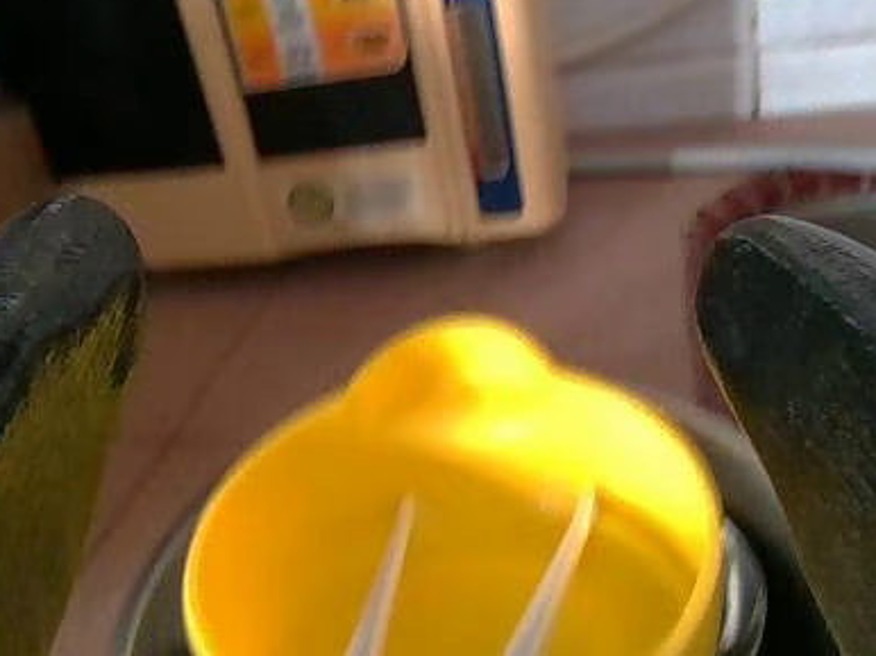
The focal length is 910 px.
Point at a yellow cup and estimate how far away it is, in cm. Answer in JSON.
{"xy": [464, 423], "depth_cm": 23.5}
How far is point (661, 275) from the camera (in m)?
0.365
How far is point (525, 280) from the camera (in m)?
0.378
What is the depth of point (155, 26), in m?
0.355
